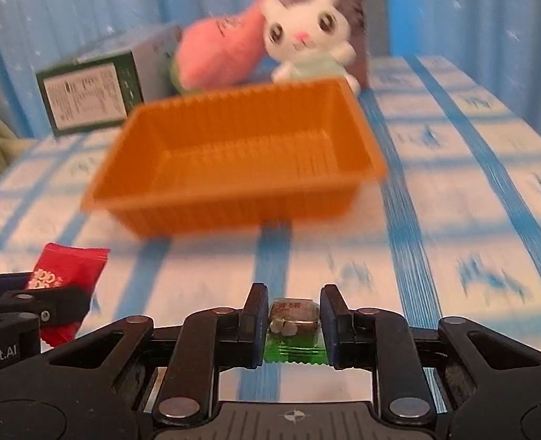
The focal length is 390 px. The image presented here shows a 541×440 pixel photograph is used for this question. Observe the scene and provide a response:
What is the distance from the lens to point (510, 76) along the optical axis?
2.224ft

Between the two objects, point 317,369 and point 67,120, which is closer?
point 317,369

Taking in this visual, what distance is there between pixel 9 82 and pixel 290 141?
1.275 metres

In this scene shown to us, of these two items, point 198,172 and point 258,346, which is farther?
point 198,172

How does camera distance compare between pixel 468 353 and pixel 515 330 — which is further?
pixel 515 330

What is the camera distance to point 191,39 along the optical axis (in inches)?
23.99

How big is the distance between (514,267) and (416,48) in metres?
0.624

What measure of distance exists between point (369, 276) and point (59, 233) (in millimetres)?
337

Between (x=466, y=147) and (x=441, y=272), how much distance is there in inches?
8.19

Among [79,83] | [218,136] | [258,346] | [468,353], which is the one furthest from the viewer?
[79,83]

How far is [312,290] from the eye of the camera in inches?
11.90

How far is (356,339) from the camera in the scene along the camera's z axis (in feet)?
0.302

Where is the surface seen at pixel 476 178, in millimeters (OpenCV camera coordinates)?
(217, -42, 375)

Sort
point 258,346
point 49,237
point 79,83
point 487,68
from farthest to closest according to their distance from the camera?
point 487,68, point 79,83, point 49,237, point 258,346

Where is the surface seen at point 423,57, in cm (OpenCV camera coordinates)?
(30.8, -32.8, 70.7)

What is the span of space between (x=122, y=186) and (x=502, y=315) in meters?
0.370

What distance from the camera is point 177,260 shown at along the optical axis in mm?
350

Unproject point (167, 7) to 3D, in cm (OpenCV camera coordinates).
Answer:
(-26.5, -52.2, 85.3)

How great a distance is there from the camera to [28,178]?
0.523 m

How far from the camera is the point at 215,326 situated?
0.294ft

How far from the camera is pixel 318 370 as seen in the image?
0.247 meters

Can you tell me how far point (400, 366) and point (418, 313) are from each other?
8.52 inches

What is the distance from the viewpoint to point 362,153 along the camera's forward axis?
34.3 cm
